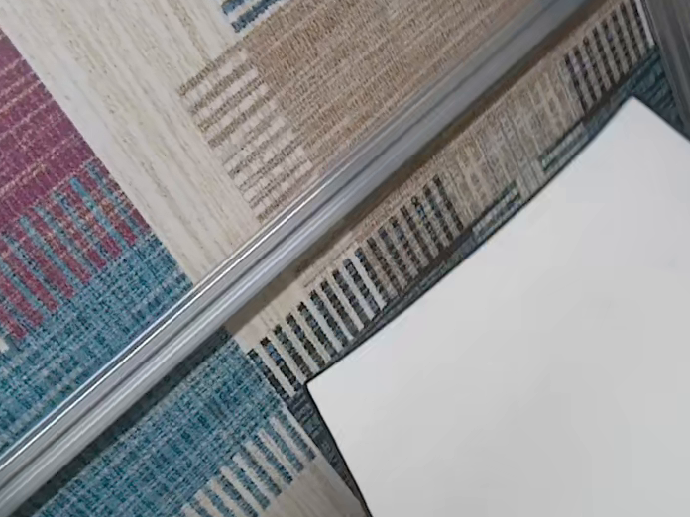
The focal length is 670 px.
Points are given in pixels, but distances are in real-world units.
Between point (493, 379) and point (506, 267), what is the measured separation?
56 mm

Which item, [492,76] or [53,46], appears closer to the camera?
[53,46]

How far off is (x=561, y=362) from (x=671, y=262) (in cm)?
6.1

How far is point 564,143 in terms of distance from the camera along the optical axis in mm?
728

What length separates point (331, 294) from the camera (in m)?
0.614

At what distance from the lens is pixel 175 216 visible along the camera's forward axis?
1.781 ft

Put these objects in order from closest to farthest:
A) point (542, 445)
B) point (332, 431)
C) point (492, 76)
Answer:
1. point (542, 445)
2. point (332, 431)
3. point (492, 76)

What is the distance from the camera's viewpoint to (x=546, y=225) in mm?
329

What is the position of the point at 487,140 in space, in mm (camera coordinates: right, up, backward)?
(140, 104, -680)

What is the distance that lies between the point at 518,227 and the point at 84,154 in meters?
0.329

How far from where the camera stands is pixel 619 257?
300 millimetres

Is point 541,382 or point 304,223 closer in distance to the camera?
point 541,382

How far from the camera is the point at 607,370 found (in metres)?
0.275

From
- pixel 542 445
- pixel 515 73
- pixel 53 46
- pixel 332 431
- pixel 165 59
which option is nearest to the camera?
pixel 542 445

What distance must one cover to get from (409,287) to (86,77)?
32.4 cm

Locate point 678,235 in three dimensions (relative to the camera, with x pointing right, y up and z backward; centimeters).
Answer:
(14.4, 0.8, -29.0)

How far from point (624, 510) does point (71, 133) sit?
434 mm

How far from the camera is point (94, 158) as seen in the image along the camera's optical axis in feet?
1.673

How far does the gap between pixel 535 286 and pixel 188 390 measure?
0.342 m

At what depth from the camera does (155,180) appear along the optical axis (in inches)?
21.01

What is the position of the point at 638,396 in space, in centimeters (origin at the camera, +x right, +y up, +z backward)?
(11.9, -5.3, -26.2)

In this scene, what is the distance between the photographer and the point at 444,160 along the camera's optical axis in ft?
2.164

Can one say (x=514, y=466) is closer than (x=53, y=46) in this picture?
Yes
